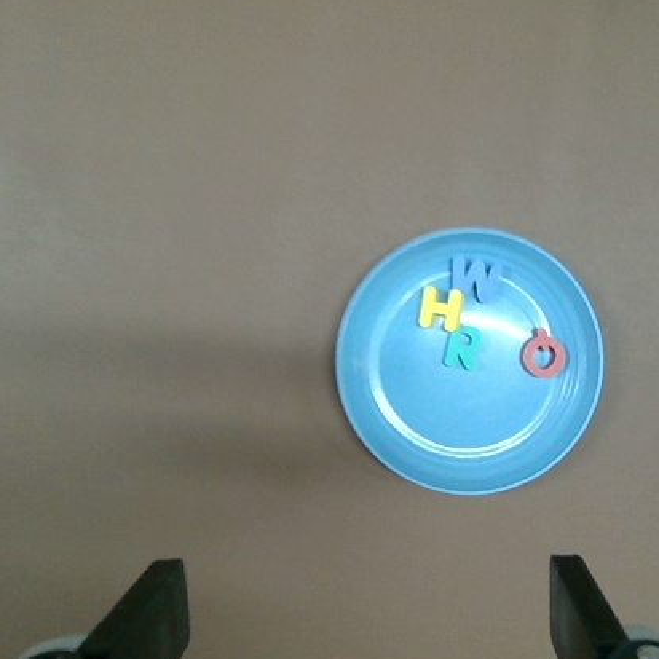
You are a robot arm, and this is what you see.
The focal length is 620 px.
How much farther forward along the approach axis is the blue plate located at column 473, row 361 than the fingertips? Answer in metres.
0.312 metres.

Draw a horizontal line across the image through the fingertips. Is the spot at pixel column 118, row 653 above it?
No.

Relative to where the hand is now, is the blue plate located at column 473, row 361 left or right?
Right.

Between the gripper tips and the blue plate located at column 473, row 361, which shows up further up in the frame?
The blue plate located at column 473, row 361.

